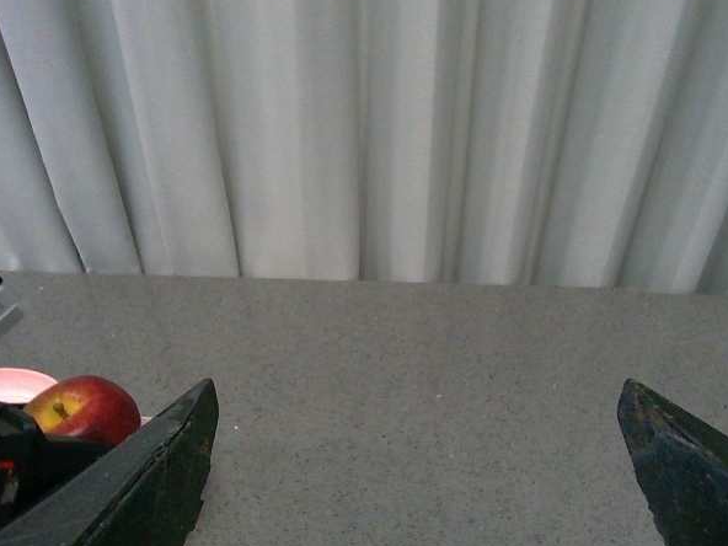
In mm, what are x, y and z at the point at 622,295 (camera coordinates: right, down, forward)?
(357, 32, 668)

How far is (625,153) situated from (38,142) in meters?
0.718

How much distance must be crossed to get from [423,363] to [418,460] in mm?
133

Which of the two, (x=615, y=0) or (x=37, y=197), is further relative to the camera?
(x=37, y=197)

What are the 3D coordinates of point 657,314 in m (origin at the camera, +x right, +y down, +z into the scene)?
(0.382, 0.054, 0.629)

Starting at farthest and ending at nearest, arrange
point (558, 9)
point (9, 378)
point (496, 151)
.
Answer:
point (496, 151)
point (558, 9)
point (9, 378)

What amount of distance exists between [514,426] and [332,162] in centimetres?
37.1

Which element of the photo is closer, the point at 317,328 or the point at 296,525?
the point at 296,525

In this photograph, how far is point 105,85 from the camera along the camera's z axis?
1.940ft

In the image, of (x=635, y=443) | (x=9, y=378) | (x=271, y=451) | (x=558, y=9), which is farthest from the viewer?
(x=558, y=9)

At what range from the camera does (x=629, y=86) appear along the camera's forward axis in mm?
572

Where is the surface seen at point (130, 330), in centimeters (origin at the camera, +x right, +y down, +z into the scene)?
(-28.2, 7.0, 59.3)

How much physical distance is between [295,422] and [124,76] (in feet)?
1.468

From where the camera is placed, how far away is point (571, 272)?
2.352ft

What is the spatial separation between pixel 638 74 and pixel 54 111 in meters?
0.677

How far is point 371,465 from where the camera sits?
0.423 m

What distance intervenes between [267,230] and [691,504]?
2.077 ft

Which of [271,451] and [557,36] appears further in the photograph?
[557,36]

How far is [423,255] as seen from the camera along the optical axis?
686mm

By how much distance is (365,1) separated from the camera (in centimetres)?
54.8

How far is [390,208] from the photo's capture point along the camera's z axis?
0.665 meters

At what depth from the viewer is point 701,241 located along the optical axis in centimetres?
65.6

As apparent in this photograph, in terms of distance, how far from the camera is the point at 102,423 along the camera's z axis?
32.5 cm
